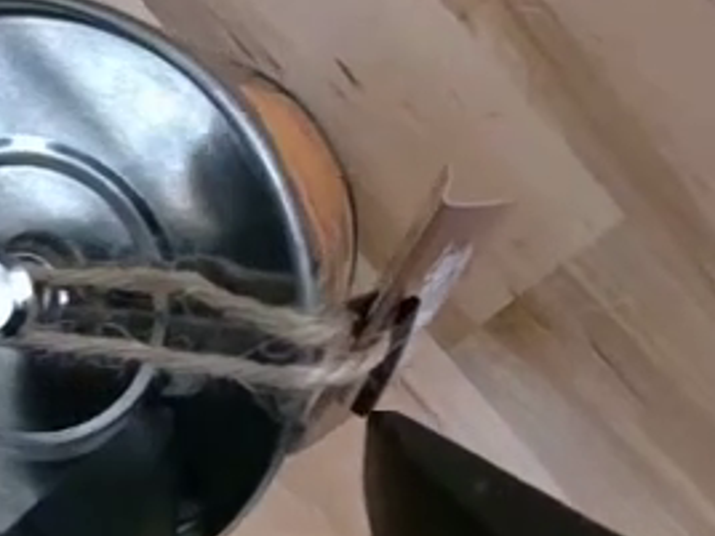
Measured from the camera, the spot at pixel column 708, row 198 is 6.9 inches away.
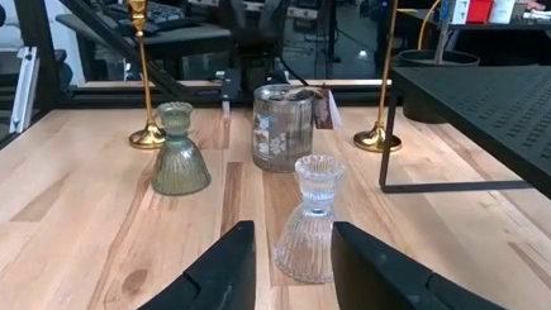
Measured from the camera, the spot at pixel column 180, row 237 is 15.2 inches away.
